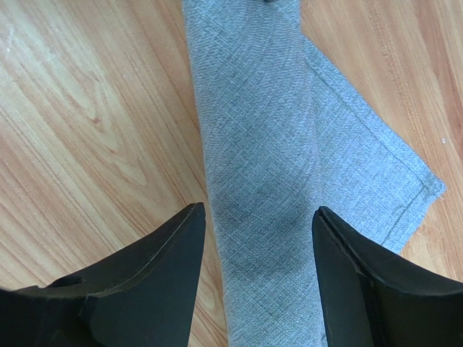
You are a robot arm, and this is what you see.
**Question:** Is the robot's tool lined up with the grey cloth at (302, 150), allowing 50 millimeters of error? Answer yes or no.
**Answer:** Yes

**Question:** What's the remaining forward stroke to the grey cloth at (302, 150)? In millimeters, please.
**Answer:** 25 millimeters

